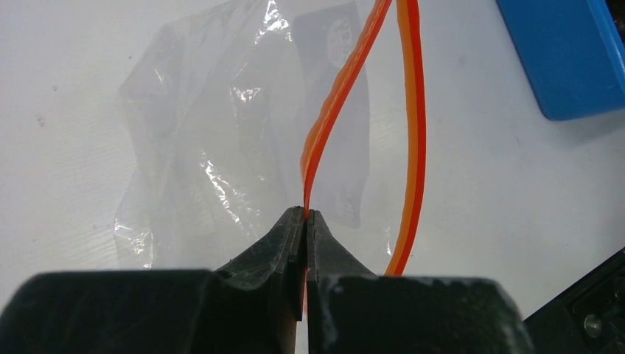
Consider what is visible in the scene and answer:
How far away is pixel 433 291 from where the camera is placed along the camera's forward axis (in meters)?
0.03

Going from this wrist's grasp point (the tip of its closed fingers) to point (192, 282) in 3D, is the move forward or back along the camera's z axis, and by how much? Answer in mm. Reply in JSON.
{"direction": "back", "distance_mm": 116}

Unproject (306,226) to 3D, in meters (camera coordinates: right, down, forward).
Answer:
(-0.004, 0.018, 0.124)

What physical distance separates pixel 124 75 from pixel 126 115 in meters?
0.04

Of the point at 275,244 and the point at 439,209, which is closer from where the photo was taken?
the point at 275,244

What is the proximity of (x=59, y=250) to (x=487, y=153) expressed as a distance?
1.654ft

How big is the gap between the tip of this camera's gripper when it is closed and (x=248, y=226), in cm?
20.0

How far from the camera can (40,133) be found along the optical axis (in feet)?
0.99

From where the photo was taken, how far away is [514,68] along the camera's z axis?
474 millimetres

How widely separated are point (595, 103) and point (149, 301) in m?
0.52

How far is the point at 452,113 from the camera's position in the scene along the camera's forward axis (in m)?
0.43

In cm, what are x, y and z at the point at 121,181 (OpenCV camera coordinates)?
(-19.3, 0.0, 31.4)

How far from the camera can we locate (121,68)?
329mm

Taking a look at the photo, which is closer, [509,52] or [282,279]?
[282,279]

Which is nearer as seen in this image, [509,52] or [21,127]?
[21,127]

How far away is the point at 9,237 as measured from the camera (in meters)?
0.28

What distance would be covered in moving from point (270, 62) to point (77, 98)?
20.2 cm

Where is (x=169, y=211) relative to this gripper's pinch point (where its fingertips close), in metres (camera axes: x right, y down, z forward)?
(-0.144, 0.014, 0.171)

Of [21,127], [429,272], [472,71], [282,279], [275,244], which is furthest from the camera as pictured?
[472,71]

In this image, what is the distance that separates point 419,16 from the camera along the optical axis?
0.44 meters

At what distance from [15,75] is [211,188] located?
211mm

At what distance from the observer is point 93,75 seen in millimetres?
322

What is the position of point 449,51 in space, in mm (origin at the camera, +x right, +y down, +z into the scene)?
(186, -181, 446)

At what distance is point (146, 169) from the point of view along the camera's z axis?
12.64 inches

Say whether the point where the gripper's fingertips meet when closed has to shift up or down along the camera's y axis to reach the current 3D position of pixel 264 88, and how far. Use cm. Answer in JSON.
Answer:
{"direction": "up", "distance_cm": 12.2}

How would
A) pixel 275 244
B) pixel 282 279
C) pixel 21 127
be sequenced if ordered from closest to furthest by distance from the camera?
pixel 282 279 < pixel 275 244 < pixel 21 127

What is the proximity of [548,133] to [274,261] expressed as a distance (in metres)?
0.53
